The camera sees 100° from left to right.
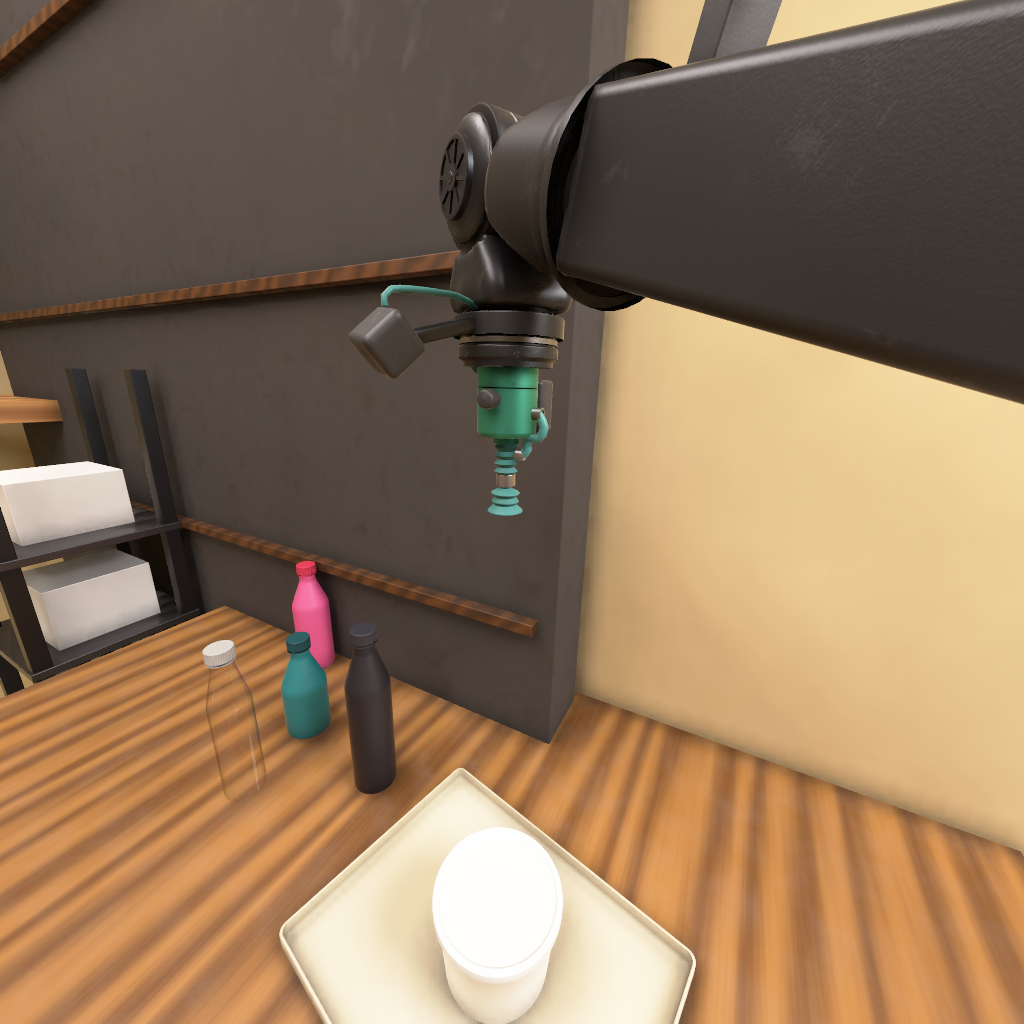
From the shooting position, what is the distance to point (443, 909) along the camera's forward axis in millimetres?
396

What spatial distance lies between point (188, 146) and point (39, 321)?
87.9cm

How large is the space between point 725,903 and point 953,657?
409mm

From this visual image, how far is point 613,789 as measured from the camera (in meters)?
0.62

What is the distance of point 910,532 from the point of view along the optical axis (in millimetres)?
522

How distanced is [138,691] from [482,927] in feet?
2.55

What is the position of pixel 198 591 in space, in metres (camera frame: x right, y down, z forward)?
(-0.837, 0.212, 1.139)

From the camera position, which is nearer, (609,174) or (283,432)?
(609,174)

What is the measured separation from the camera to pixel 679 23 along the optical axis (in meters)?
0.51

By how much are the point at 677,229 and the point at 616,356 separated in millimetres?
533

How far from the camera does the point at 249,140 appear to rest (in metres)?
0.68

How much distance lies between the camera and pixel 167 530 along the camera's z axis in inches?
40.26

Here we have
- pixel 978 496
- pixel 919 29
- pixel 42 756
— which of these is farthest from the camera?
pixel 42 756

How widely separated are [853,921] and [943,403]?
586mm

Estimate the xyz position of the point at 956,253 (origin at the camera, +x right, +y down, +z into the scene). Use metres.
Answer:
(0.084, -0.049, 0.080)

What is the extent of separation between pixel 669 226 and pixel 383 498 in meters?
0.66

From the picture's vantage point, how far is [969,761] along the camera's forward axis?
551mm

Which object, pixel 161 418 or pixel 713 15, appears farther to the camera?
pixel 161 418

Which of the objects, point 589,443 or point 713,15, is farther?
point 589,443

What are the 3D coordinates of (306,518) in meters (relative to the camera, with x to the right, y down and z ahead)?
(-0.407, 0.013, 0.846)

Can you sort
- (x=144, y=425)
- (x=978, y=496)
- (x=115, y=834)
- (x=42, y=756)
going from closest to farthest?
(x=978, y=496) → (x=115, y=834) → (x=42, y=756) → (x=144, y=425)

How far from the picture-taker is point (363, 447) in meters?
0.72

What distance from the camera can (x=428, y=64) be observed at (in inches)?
20.37
